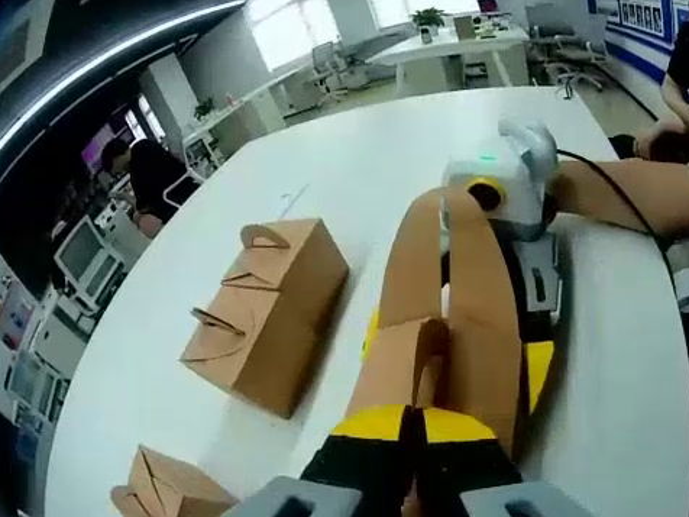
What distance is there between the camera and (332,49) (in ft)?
12.296

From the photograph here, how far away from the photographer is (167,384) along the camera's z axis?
37.7 centimetres

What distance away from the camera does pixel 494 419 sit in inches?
4.88

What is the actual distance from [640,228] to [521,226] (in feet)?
0.657

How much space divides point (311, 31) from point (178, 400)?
5083 millimetres

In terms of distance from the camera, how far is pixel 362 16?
11.218 ft

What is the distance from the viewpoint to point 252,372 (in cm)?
23.3

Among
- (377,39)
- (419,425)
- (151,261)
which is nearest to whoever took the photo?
(419,425)

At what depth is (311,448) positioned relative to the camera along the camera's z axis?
0.779 ft

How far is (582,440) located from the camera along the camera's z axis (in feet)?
0.467

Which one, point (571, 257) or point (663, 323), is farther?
point (571, 257)

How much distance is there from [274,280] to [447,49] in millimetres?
2046

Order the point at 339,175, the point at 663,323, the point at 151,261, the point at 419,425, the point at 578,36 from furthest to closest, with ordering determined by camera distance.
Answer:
the point at 578,36 > the point at 151,261 > the point at 339,175 > the point at 663,323 > the point at 419,425

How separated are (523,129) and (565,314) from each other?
0.168 m

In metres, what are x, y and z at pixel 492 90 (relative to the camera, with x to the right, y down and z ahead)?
(0.365, -0.449, 0.644)

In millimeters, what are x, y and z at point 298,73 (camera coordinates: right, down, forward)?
(-825, -2805, 4042)

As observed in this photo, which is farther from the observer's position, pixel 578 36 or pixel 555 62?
pixel 555 62

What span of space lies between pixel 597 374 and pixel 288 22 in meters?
5.409

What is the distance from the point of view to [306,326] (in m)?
0.296

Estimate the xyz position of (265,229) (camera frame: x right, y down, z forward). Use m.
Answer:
(-0.081, -0.029, 0.304)

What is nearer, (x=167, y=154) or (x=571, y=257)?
(x=571, y=257)

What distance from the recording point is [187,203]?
0.931 m

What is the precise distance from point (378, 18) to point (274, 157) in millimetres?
4104
